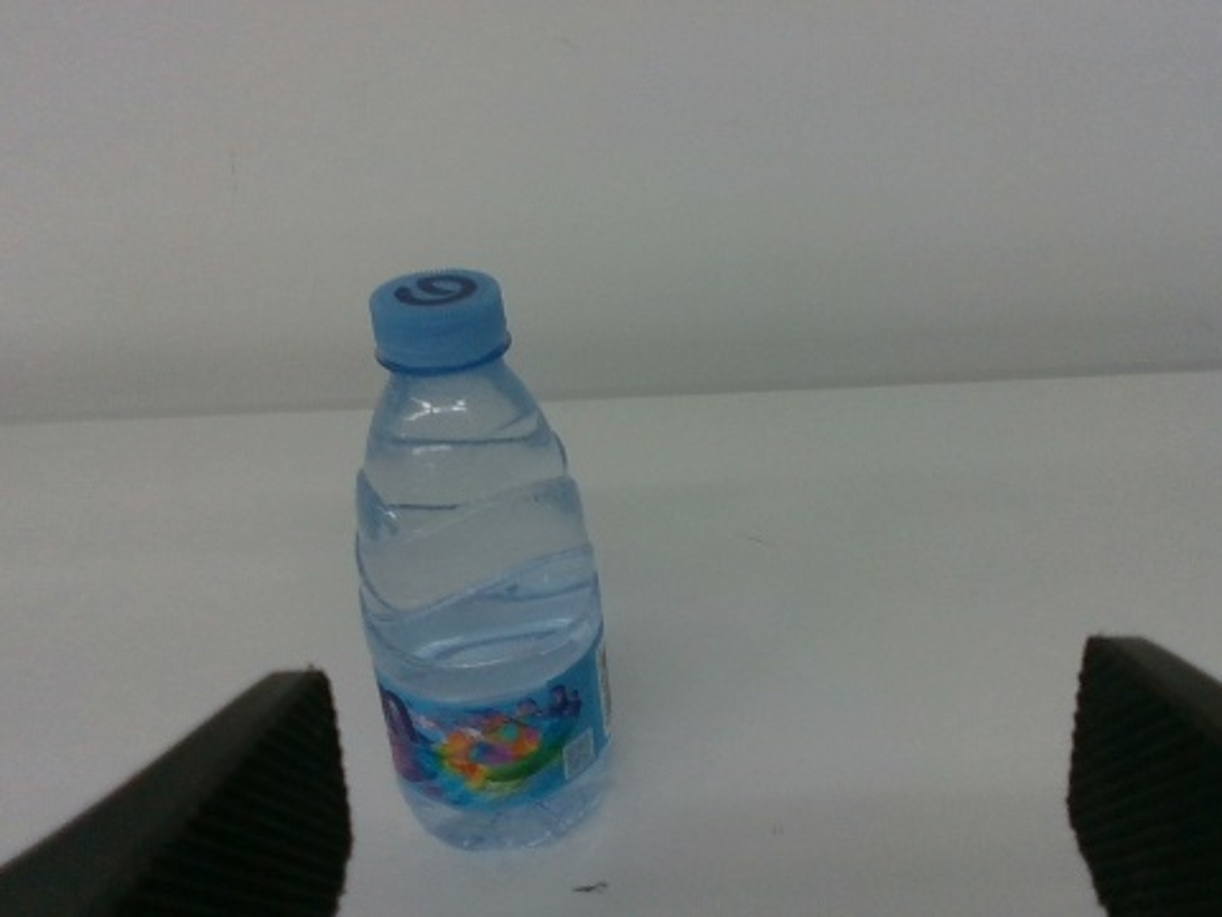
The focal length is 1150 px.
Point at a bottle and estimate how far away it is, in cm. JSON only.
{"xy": [482, 622], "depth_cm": 29.2}
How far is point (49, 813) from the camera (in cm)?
34.9
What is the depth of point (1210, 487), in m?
0.49
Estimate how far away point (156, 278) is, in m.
0.62
